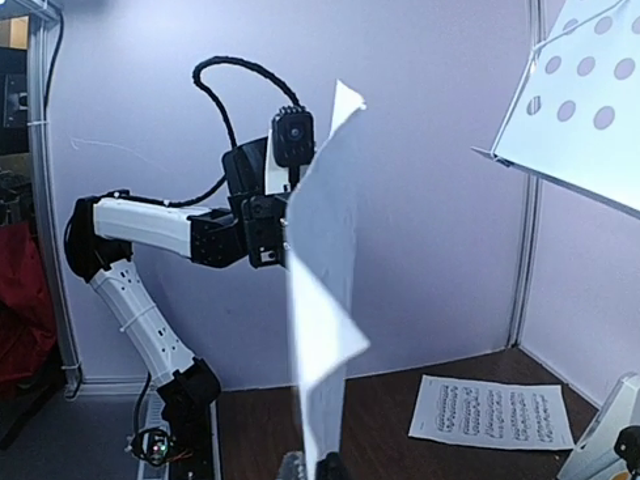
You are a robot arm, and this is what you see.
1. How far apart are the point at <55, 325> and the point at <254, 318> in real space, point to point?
Somewhere around 38.9 cm.
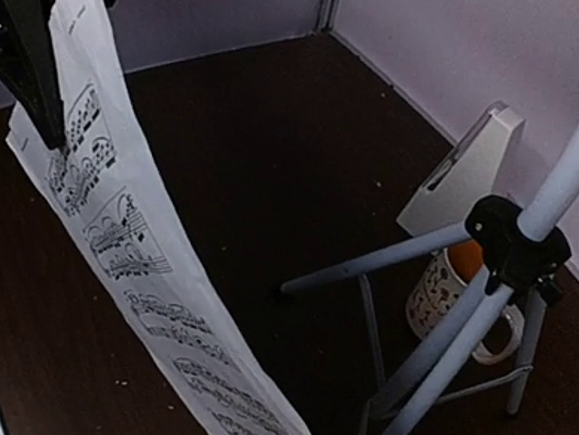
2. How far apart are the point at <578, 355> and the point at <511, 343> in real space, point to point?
Somewhere around 18.7 cm.
